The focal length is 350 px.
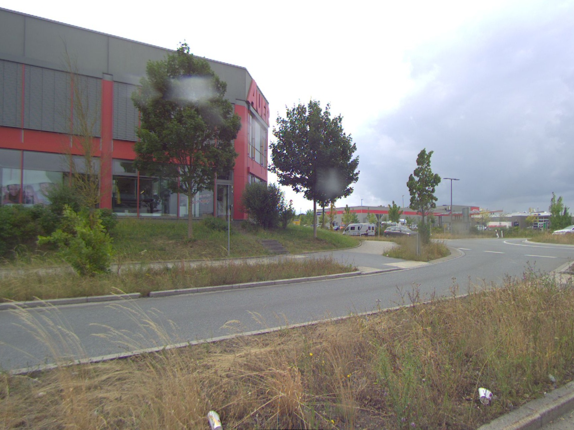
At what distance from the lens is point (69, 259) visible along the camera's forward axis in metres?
8.43

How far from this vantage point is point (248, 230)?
22.2 meters

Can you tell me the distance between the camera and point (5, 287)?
23.4ft

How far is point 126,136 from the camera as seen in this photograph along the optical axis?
21.8m

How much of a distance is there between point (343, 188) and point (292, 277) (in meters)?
12.1

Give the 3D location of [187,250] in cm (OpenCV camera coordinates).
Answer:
(-437, 151, 1571)

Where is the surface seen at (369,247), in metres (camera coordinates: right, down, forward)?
(4.66, 1.74, 19.80)

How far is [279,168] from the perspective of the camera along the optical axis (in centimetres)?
1982

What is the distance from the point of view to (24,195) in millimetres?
19826

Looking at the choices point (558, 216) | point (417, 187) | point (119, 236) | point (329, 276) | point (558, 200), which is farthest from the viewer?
point (558, 200)

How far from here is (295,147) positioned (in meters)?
20.7

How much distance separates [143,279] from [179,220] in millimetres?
13514

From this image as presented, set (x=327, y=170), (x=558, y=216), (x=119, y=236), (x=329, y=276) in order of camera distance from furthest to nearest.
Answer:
1. (x=558, y=216)
2. (x=327, y=170)
3. (x=119, y=236)
4. (x=329, y=276)

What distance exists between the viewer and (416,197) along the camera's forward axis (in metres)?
23.1

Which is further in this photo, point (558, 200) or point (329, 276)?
point (558, 200)

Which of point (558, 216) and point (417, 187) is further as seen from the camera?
point (558, 216)

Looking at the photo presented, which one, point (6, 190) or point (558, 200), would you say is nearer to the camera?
point (6, 190)

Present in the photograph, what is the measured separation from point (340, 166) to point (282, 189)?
489 cm

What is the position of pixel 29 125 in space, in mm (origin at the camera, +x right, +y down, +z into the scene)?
(-13963, -4651, 19509)

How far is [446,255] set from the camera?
625 inches

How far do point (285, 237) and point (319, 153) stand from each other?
5.00 meters

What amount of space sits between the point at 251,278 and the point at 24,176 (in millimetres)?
17424

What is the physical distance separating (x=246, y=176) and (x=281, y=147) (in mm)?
5521
